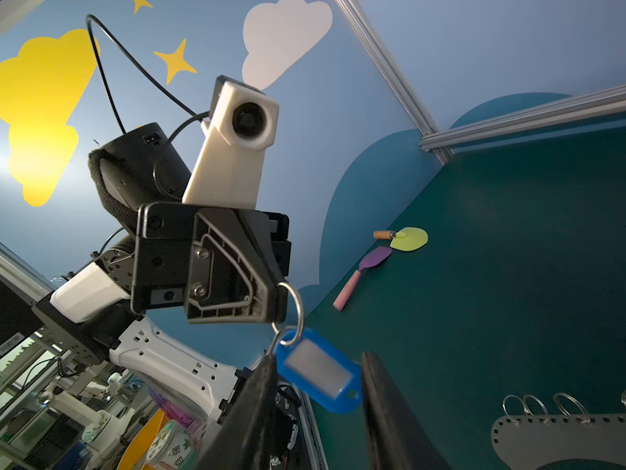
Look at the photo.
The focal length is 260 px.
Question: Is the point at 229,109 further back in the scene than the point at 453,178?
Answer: no

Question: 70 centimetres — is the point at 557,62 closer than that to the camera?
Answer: yes

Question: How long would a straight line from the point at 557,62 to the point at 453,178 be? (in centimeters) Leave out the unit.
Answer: 30.9

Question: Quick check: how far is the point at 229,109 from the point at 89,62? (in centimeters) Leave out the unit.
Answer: 71.6

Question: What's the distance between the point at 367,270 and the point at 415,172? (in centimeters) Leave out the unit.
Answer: 35.1

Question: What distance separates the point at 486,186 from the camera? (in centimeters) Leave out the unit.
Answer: 58.7

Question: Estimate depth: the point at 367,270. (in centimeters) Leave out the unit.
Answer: 70.4

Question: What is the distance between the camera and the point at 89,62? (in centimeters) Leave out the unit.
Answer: 59.0

